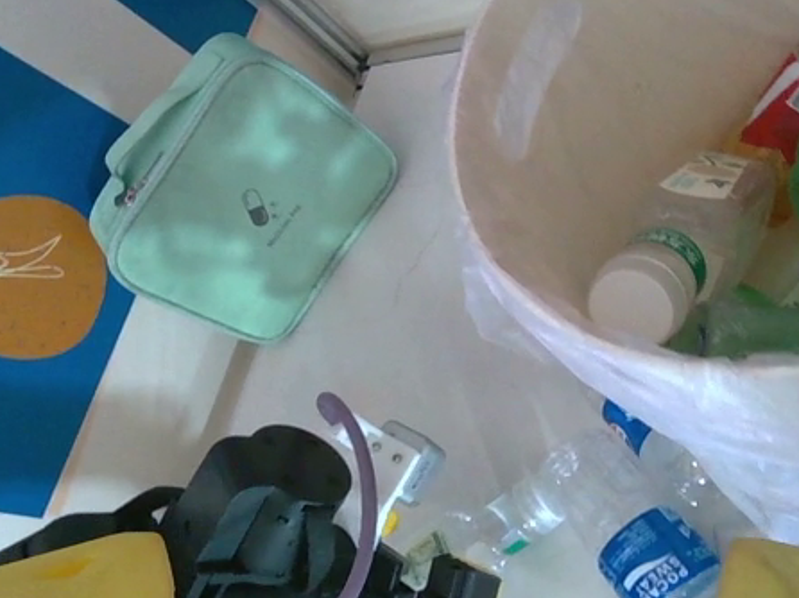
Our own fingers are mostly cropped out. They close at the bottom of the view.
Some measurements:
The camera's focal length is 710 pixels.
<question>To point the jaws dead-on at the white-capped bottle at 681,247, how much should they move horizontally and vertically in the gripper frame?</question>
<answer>right: 105 mm; down: 39 mm</answer>
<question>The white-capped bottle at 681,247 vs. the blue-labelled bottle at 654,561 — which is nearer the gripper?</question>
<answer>white-capped bottle</answer>
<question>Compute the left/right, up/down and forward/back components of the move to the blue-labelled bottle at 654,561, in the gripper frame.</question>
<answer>right: 125 mm; down: 241 mm; forward: 237 mm</answer>
